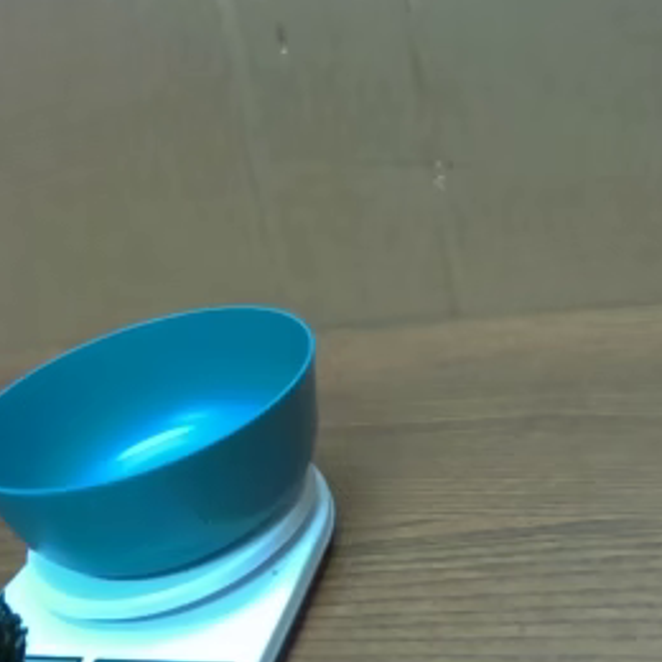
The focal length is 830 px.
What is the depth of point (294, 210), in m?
0.659
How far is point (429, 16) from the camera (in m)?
0.572
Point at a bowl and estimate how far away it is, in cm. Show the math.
Pixel: (197, 462)
Edge pixels: (4, 521), (312, 367)
Span in the image = sqrt((312 - 4)**2 + (521 - 367)**2) = 344 px
Actual span ~ 14.0 cm
Distance = focal length * actual span / span in the image = 830 * 14.0 / 344 = 33.8 cm
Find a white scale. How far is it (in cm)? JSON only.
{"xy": [154, 650], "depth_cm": 34.6}
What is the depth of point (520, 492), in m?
0.437
